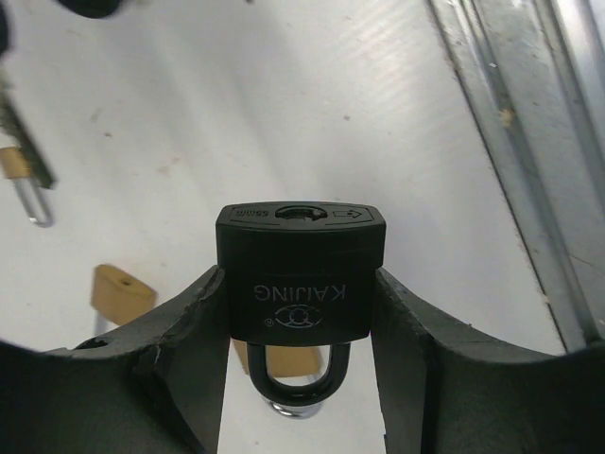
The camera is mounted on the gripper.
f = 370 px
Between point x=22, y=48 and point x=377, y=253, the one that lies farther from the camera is point x=22, y=48.
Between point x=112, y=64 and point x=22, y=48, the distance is 8.2cm.
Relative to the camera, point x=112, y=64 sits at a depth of 25.9cm.
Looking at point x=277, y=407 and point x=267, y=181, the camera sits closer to point x=267, y=181.
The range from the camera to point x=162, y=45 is 24.3cm.
